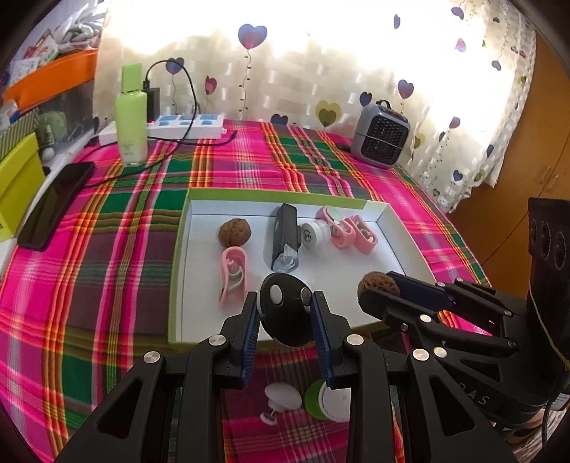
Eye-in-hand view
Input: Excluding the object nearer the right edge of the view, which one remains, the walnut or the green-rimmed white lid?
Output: The walnut.
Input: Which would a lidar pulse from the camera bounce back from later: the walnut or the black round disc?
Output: The walnut.
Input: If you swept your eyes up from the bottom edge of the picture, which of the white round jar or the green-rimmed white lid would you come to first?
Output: The green-rimmed white lid.
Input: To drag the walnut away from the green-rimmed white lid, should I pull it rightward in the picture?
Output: No.
